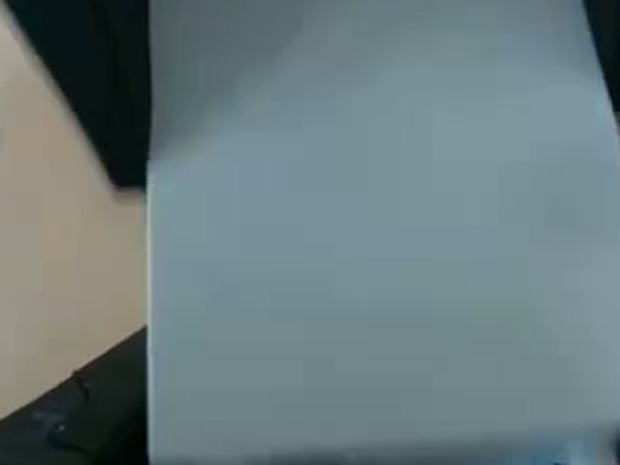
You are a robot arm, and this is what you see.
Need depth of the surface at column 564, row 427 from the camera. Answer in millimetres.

The surface at column 564, row 427 sits about 66 mm away.

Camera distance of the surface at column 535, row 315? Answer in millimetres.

Around 69 mm.

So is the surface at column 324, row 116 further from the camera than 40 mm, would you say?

yep

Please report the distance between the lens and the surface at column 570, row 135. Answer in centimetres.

7.4 cm or so.

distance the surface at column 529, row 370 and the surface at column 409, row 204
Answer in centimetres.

Roughly 2.1 cm.

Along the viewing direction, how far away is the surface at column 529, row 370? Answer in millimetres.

67 mm or so.

